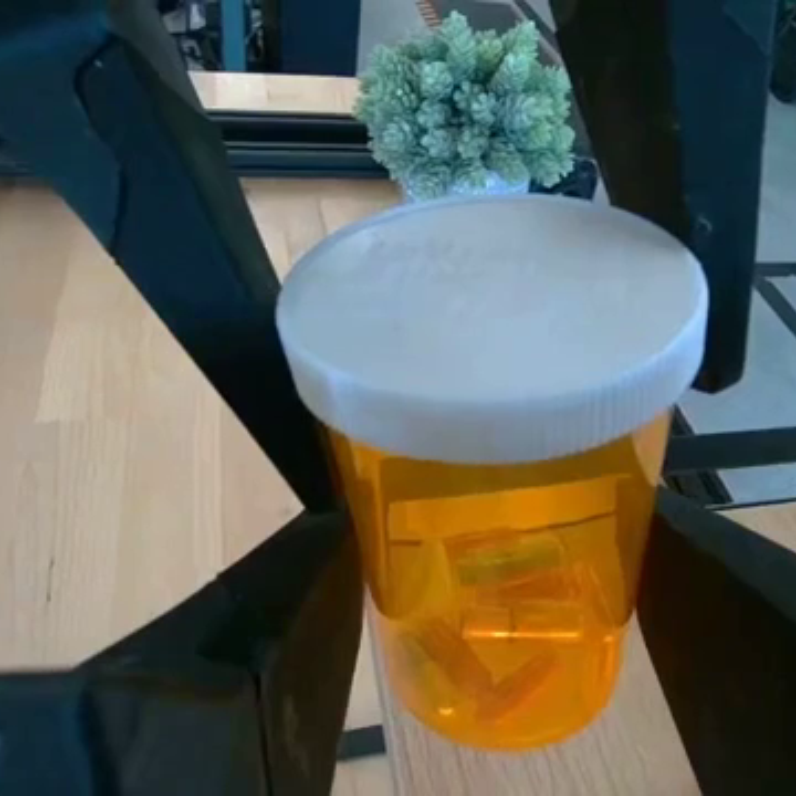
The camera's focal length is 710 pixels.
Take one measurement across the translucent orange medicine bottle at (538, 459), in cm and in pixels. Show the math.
True size ≈ 7.5 cm
Edge pixels: (458, 199), (611, 691)
Apparent size = sqrt((611 - 458)^2 + (691 - 199)^2) = 515 px
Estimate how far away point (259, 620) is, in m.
0.063
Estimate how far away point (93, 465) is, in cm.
35.8
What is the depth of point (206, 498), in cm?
35.4
